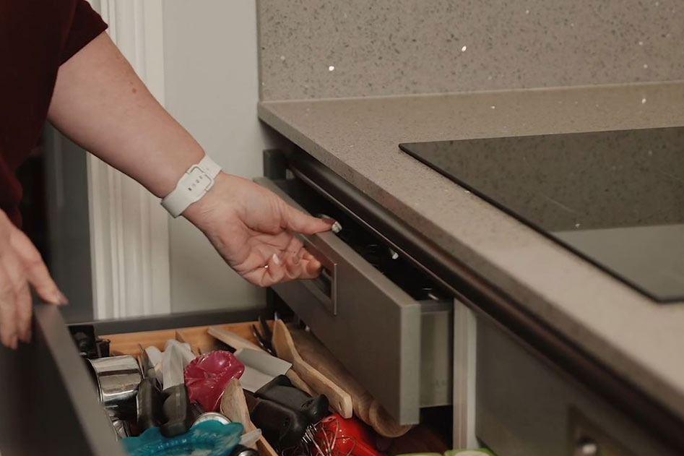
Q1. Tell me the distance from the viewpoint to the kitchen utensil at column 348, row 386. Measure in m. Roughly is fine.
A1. 2.4 meters

